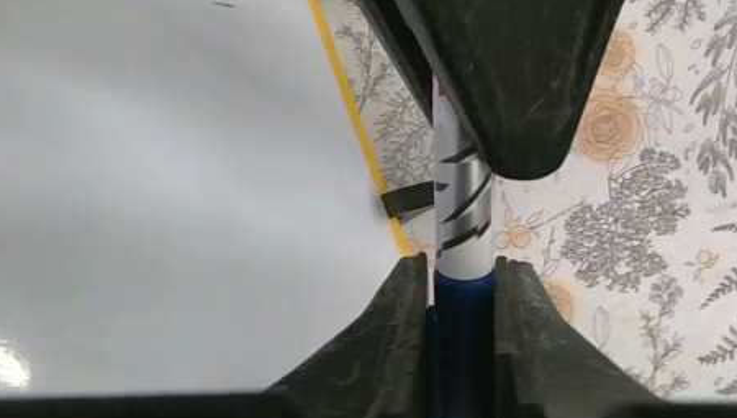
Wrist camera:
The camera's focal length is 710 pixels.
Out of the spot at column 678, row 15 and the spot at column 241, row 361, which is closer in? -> the spot at column 241, row 361
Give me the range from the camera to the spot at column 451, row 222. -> approx. 11.6 centimetres
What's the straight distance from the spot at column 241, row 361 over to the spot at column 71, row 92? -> approx. 13.1 centimetres
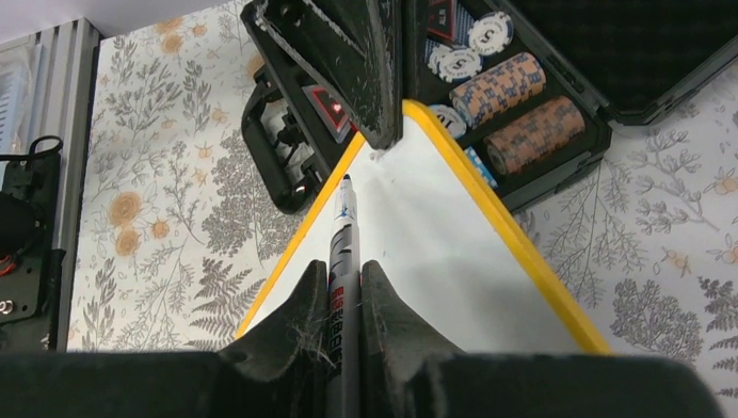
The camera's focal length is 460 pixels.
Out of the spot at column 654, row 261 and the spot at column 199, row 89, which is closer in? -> the spot at column 654, row 261
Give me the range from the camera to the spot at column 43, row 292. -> approx. 45.8 centimetres
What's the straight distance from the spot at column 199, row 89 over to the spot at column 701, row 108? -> approx. 49.9 centimetres
